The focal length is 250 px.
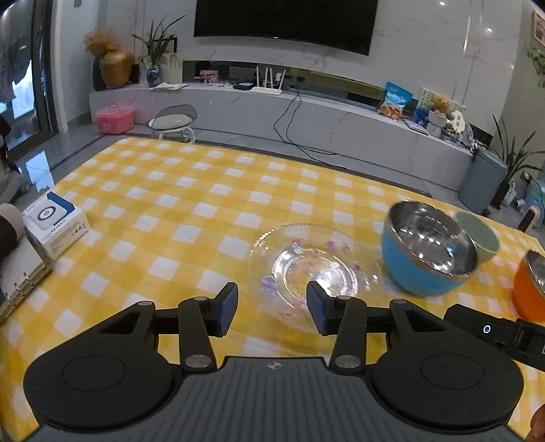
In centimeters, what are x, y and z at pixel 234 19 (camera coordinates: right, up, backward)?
(-24.7, 133.5, -122.3)

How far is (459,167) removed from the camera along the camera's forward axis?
4.350 ft

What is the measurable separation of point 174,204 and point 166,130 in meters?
1.048

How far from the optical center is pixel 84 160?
1.223 m

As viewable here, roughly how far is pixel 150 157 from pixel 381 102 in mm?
1577

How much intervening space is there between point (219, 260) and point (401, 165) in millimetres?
1540

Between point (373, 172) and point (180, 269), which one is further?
point (373, 172)

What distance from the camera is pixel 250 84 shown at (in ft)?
4.909

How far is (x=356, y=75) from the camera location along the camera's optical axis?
1.396 metres

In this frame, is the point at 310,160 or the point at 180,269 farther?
the point at 310,160

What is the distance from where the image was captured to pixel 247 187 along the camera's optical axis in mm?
384

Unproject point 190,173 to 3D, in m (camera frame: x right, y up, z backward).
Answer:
(-0.136, 0.087, -0.399)

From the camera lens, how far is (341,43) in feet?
3.953

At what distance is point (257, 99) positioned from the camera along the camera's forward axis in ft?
4.653

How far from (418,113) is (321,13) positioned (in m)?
0.914

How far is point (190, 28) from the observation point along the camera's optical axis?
1.359 meters

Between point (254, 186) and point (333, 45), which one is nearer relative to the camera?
point (254, 186)
